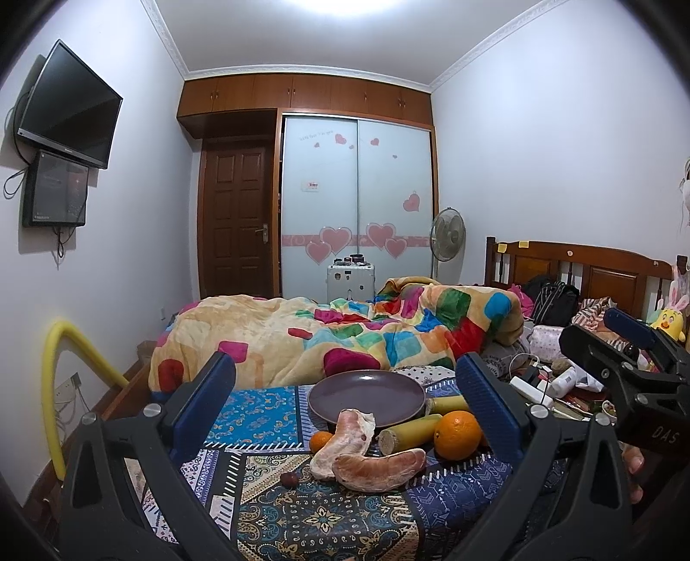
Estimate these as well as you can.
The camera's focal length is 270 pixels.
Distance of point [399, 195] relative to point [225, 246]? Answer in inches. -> 73.4 in
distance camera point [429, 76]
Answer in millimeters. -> 2027 mm
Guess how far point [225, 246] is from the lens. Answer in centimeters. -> 263.8 cm
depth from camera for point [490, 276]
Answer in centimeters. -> 173.9 cm
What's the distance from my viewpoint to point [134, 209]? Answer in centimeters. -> 135.6 cm
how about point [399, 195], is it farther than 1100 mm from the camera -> yes
